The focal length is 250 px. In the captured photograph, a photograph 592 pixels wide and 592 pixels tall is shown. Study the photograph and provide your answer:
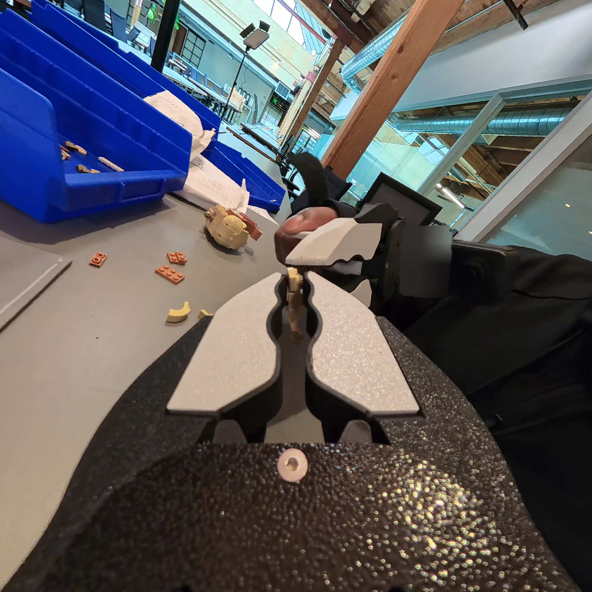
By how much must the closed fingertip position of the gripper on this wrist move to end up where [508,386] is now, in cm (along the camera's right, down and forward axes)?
(23.3, 11.0, 12.8)

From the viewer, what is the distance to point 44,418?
0.415ft

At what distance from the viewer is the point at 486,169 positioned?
166.59 inches

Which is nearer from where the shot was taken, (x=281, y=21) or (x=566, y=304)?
(x=566, y=304)

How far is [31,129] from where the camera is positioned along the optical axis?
0.566 ft

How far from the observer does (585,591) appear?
0.17 meters

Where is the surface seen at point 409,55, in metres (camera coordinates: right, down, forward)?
(0.595, -1.258, 1.297)

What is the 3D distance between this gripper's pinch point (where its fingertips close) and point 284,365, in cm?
13.8

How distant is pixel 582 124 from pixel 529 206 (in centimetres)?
52.9

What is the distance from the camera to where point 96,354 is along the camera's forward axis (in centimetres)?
16.3

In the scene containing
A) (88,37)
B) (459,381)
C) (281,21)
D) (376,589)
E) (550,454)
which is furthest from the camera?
(281,21)

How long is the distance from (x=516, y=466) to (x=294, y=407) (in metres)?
0.22

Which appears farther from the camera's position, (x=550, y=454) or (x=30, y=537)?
(x=550, y=454)

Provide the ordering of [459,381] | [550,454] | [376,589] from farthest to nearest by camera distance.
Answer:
1. [459,381]
2. [550,454]
3. [376,589]

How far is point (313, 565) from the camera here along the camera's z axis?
38mm

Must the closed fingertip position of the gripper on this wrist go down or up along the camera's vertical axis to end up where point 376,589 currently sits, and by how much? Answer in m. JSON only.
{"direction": "down", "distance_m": 0.053}

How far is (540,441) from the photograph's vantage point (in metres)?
0.23

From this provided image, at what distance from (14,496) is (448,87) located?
4520mm

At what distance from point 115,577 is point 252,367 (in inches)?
1.75

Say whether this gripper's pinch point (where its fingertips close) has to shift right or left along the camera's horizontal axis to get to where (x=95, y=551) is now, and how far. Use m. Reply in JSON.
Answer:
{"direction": "left", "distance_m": 0.030}

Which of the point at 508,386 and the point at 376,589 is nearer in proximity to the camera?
the point at 376,589

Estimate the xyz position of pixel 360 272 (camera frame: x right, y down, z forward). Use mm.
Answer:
(57, -21, 218)

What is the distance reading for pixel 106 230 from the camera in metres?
0.26

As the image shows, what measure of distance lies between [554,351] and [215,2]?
23.765ft

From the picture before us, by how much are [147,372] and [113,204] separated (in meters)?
0.29

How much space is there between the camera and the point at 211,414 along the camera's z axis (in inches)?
2.44

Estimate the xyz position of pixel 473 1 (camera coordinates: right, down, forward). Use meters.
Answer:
(2.143, -3.561, 3.006)
